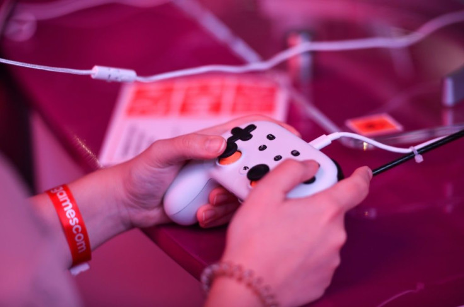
Query: Checking: how far is the paper sign at (x=186, y=109) from my camera right now in millimetres? Return JSON.
Result: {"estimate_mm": 849}
Query: Which is the far one, the point at (x=336, y=86) or the white game controller at (x=244, y=169)? Return JSON.
Result: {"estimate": "point at (x=336, y=86)"}
Query: Which is farther from the spot the photo was taken from, the red wristband at (x=71, y=224) or the point at (x=277, y=176)? Return JSON.
Result: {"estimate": "red wristband at (x=71, y=224)"}
